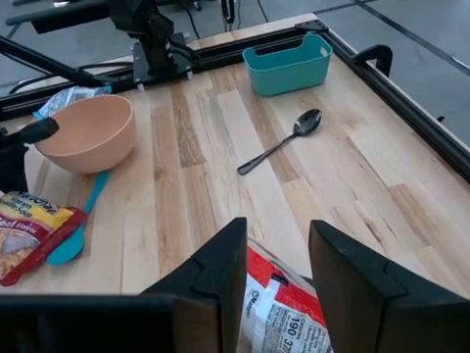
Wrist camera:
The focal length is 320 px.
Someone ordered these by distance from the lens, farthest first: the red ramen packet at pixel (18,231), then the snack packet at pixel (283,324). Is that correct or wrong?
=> Correct
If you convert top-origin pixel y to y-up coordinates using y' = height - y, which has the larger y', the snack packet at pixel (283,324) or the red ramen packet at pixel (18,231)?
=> The red ramen packet
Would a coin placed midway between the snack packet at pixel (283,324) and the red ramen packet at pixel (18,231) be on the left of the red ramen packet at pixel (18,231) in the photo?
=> No
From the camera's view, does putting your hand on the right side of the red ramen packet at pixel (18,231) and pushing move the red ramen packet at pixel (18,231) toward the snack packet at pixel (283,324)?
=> No
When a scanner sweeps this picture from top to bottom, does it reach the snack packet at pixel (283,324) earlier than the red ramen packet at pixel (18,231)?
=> No
